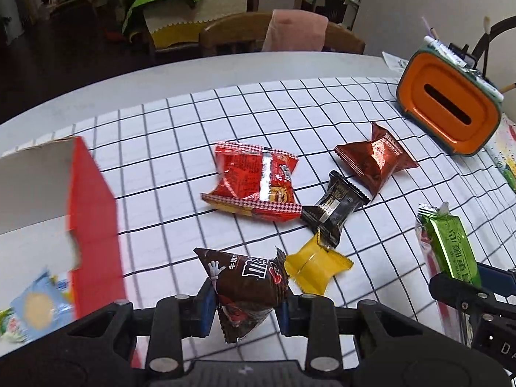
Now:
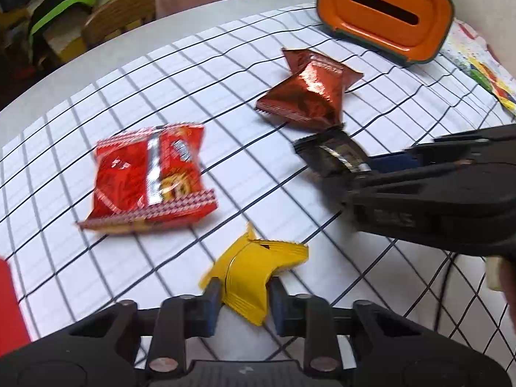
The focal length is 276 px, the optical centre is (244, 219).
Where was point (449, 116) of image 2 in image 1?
[470, 203]
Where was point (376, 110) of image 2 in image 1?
[416, 185]
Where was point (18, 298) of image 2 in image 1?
[120, 231]
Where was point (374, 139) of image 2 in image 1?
[408, 205]
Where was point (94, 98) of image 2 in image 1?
[214, 104]
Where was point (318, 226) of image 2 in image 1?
[355, 250]
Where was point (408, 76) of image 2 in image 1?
[450, 164]
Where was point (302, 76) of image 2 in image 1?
[372, 144]
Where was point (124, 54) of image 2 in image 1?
[238, 73]
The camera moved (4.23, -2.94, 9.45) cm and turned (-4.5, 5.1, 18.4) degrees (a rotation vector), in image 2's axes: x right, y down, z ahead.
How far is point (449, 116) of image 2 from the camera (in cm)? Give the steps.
Match in image 1: (470, 203)
Lens distortion: too large to triangulate
Estimated depth: about 26.0 cm
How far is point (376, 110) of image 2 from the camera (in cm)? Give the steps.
Match in image 1: (416, 185)
Lens distortion: too large to triangulate
Estimated depth: about 25.7 cm
